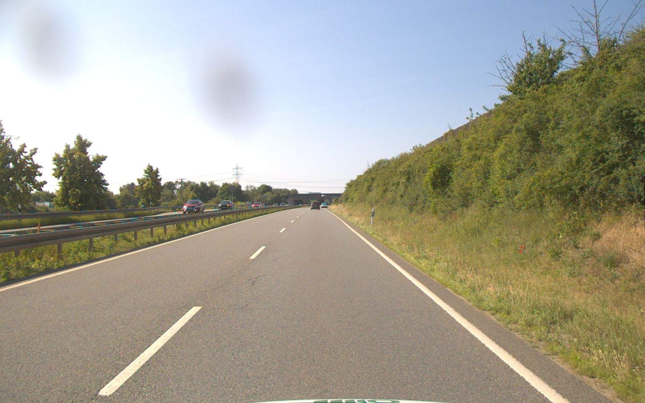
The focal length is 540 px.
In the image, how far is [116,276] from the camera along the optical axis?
35.3 ft

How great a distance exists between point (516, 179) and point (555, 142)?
2.39 m

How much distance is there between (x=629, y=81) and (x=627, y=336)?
830cm

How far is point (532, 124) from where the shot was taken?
60.8 ft

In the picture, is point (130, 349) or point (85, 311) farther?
point (85, 311)

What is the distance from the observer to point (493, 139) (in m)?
23.3

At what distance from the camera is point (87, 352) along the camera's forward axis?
539 cm

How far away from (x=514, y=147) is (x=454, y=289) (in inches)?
456

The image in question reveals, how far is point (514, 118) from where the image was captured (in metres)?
22.0

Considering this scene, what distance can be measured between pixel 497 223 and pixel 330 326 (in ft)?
42.9

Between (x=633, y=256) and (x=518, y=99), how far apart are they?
13.5 metres

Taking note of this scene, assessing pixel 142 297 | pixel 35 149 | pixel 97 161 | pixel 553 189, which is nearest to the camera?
pixel 142 297

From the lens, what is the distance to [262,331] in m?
6.31

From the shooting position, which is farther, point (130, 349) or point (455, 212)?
point (455, 212)

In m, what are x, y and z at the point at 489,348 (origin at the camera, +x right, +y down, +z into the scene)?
(1.72, 1.51, 5.75)

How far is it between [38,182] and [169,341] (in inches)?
1452

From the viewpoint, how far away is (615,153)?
12.7 metres

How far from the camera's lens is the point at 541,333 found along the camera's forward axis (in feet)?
19.7

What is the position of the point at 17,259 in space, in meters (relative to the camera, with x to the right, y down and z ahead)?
(-7.48, 1.41, 13.10)

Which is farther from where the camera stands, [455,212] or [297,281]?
[455,212]

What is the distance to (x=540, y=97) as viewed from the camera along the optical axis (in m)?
21.6

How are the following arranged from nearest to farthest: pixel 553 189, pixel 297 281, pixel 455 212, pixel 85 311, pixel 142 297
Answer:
pixel 85 311 < pixel 142 297 < pixel 297 281 < pixel 553 189 < pixel 455 212

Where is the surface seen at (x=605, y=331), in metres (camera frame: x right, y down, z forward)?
(3.13, 1.43, 6.11)
